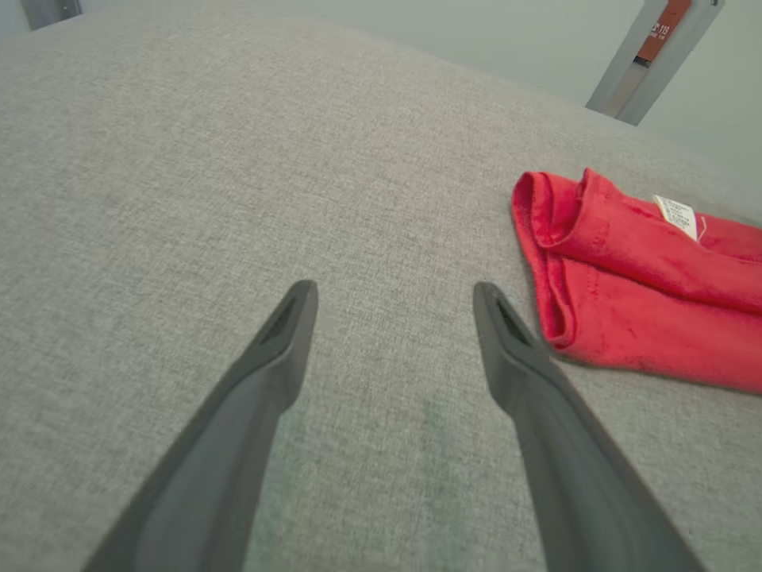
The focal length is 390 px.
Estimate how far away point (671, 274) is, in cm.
18.1
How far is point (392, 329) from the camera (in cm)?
15.4
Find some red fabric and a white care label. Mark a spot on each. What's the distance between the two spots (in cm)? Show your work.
Red fabric: at (667, 304), depth ≈ 17.8 cm
White care label: at (679, 213), depth ≈ 22.8 cm
Offset across the image ≈ 6.8 cm
Depth offset = 22.8 − 17.8 = 5.0 cm
Straight-line distance = √(offset across the image² + depth offset²) = √(6.8² + 5.0²) = 8.4 cm
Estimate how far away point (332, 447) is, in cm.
12.6
